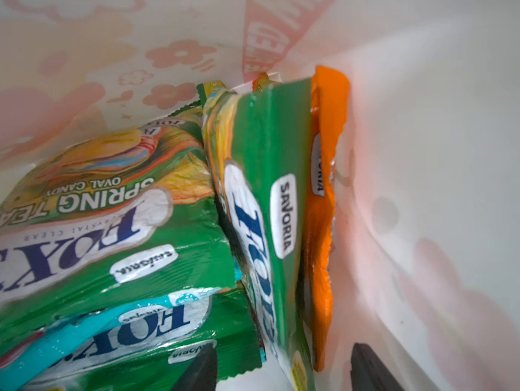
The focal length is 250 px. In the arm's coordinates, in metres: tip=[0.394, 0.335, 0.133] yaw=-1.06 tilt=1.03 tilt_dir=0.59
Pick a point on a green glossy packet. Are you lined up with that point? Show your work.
Green glossy packet: pixel (270, 192)
Spot straight below the gripper: (280, 359)
Offset right in the image ~ 0.002 m
Offset up in the image ~ 0.045 m
Image right, in the arm's axes = (cos(yaw), sin(yaw)) = (cos(-1.06), sin(-1.06)) = (0.489, -0.872)
Image up, in the arm's axes = (-sin(yaw), cos(yaw)) = (0.872, 0.489)
Move = offset right * image right + offset up * image up = 0.002 * (0.489, -0.872) + 0.045 * (0.872, 0.489) = (0.040, 0.020) m
Goal = tip + move = (0.394, 0.335) + (0.040, 0.020) = (0.434, 0.355) m
Length of the move = sqrt(0.040**2 + 0.020**2) = 0.045 m
Lined up (within 0.02 m)? 0.045 >= 0.02, so no
